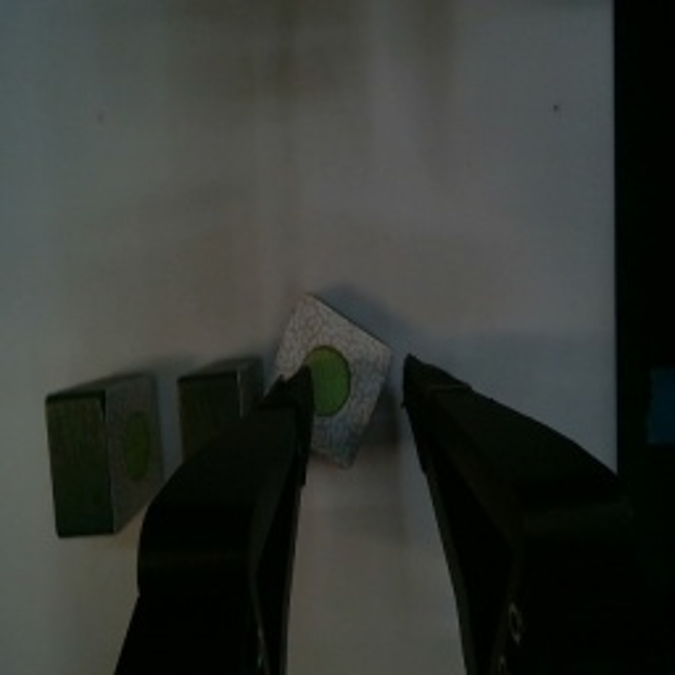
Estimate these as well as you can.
Please tell me the depth of point (528,214) as seen from the camera.
A. 397 mm
B. 622 mm
C. 161 mm
D. 253 mm
-> C
how far away is the white cutting board seen at (159,188) from the camera in this shot
A. 79 mm
B. 55 mm
C. 113 mm
D. 163 mm
-> D
the depth at point (225,257)?
A. 164 mm
B. 232 mm
-> A
